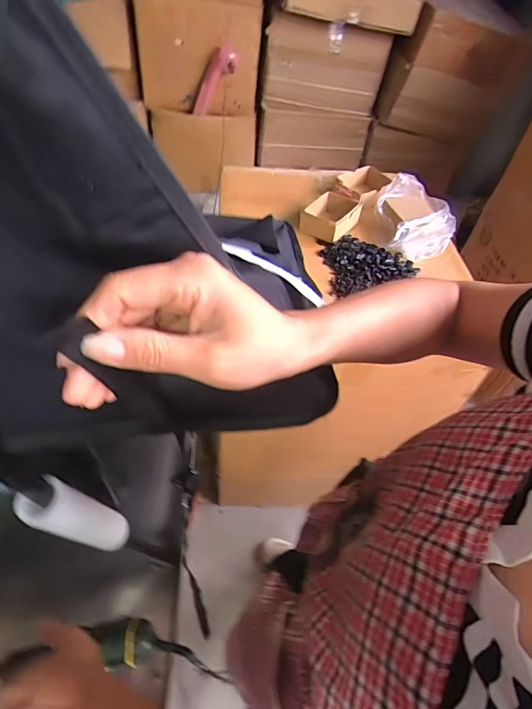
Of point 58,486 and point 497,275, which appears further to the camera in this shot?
point 497,275

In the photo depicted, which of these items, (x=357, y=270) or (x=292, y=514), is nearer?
(x=357, y=270)

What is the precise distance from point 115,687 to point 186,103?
271.4 centimetres

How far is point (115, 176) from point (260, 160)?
9.152 ft

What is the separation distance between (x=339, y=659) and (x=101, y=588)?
1.900ft

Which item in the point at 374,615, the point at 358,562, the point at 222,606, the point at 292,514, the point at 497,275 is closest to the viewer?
the point at 374,615

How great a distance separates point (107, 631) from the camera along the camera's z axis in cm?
52.8

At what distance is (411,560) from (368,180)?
1.136 m

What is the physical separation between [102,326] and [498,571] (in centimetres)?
22.8

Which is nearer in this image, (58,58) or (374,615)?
(58,58)

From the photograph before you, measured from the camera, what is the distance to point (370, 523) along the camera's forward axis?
0.353 meters

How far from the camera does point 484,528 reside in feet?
0.716

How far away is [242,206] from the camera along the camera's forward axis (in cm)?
116.5

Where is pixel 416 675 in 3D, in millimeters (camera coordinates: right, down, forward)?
(76, 163, 207)

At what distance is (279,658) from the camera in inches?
16.76

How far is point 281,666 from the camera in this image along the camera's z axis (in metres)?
0.421

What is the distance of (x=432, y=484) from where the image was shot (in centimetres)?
28.6

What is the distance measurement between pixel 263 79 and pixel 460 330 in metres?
2.605

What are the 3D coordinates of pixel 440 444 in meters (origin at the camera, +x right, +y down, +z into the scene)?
(0.129, 0.066, 0.302)

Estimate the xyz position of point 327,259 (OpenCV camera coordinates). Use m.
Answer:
(0.144, -0.223, 0.958)

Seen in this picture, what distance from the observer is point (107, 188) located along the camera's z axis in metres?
0.194

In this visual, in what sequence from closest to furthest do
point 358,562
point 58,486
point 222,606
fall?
point 358,562
point 58,486
point 222,606

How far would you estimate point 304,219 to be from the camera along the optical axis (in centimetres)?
101.5
